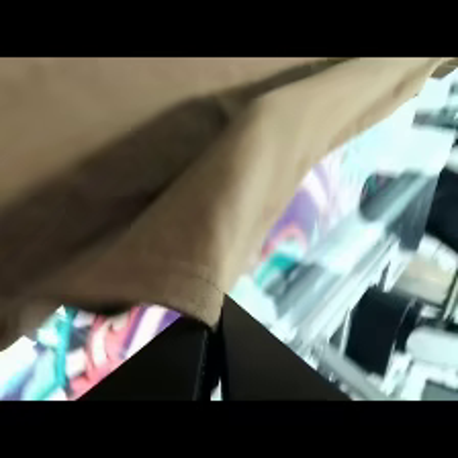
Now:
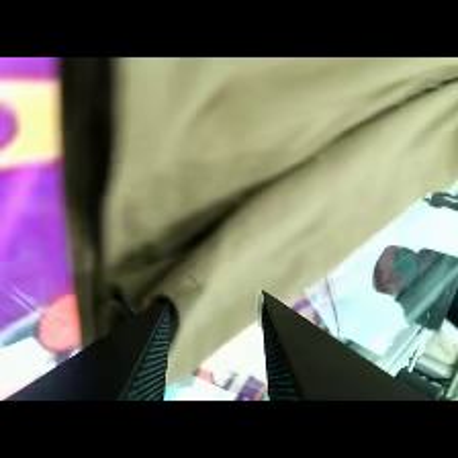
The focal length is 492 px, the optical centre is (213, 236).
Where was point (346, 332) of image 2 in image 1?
[299, 249]
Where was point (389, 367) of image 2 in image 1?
[358, 284]
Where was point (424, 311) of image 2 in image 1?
[391, 226]
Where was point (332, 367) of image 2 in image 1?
on the gripper
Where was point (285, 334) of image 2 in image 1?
on the gripper
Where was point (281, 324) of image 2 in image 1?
on the gripper
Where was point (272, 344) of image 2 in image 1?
on the gripper
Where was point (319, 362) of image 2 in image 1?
on the gripper
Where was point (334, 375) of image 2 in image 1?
on the gripper
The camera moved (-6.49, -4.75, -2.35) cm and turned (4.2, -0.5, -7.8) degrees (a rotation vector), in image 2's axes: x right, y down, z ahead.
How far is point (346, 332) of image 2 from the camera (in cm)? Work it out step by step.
Same point in image 1: (299, 249)
Lens distortion: small
Without the rotation = (299, 249) rotated by (-4.2, 0.5, 7.8) degrees = (299, 297)
Parallax in x = 299 - 346 = -47 px
Pixels from centre = 299 - 213 = 86 px
Depth = (focal length * move right - pixels from centre * move ahead) / parallax = (492 * (-6.49) - 86 * (-2.35)) / (-47) = (-3193.08 - (-202.1)) / (-47) = -2990.98 / (-47) = 63.6 cm
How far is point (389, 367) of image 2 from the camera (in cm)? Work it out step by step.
Same point in image 1: (358, 284)
Lens distortion: small
Without the rotation = (358, 284) rotated by (-4.2, 0.5, 7.8) degrees = (354, 341)
Parallax in x = 354 - 389 = -35 px
Pixels from centre = 354 - 213 = 141 px
Depth = (focal length * move right - pixels from centre * move ahead) / parallax = (492 * (-6.49) - 141 * (-2.35)) / (-35) = (-3193.08 - (-331.35)) / (-35) = -2861.73 / (-35) = 81.8 cm
